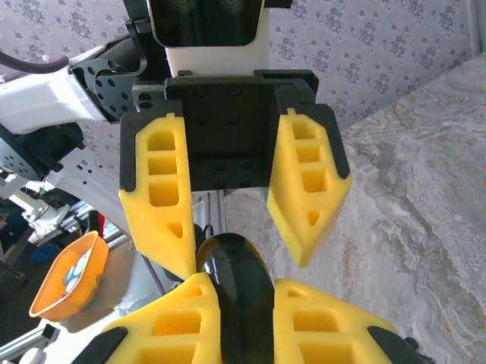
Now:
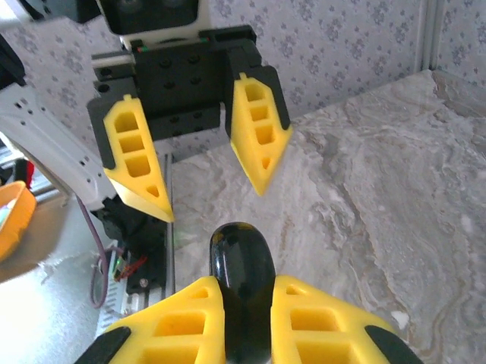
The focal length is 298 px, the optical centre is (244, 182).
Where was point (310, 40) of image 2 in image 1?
[344, 49]
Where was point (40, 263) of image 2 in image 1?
[115, 307]
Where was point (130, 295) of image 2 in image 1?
hidden
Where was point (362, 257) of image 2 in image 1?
[443, 279]
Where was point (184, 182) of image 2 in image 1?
[238, 213]
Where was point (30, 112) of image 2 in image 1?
[90, 171]
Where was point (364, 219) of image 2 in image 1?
[438, 233]
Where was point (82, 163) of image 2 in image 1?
hidden
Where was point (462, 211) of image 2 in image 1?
out of view
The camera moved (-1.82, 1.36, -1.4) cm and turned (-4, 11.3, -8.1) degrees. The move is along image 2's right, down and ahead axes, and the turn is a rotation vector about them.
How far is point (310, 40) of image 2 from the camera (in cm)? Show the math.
Same point in image 1: (344, 49)
Lens distortion: small
Without the rotation = (344, 49) rotated by (4, -11.3, 8.1) degrees = (303, 42)
Parallax in x = 303 - 310 = -7 px, too small to triangulate
Depth by eye ≈ 70.7 cm
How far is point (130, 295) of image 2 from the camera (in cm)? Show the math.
Same point in image 1: hidden, so can't triangulate
Depth by eye ≈ 50.2 cm
